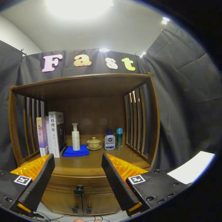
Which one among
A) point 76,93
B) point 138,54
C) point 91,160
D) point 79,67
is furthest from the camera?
point 138,54

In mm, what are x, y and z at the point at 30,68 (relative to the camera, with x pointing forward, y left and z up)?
(971, 1059, 733)

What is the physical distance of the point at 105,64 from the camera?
1.453m

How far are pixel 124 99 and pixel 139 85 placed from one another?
245 millimetres

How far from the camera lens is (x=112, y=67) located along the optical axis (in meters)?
1.485

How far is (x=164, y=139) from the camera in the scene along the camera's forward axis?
917 millimetres

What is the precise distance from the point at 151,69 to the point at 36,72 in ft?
5.583

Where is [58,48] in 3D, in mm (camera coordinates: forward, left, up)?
(2480, 1543, 2520)

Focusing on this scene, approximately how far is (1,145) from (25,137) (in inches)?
22.87

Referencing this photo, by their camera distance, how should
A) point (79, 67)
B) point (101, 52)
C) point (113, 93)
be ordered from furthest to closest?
1. point (101, 52)
2. point (79, 67)
3. point (113, 93)

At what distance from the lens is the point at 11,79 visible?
0.691 m

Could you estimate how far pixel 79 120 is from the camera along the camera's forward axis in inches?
24.30

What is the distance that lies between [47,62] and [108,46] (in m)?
2.359

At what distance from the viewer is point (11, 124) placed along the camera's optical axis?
0.762 feet

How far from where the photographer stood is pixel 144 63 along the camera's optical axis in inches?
61.35

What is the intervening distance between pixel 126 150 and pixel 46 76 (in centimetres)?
136.7

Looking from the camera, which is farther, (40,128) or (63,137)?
(63,137)

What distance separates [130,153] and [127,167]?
1.407 feet

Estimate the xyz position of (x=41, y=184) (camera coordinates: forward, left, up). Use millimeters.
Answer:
(54, 57, -82)

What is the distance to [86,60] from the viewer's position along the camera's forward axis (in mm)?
1372

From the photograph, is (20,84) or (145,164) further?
(20,84)

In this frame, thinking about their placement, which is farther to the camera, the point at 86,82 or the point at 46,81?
the point at 86,82

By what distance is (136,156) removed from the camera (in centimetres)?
43.9
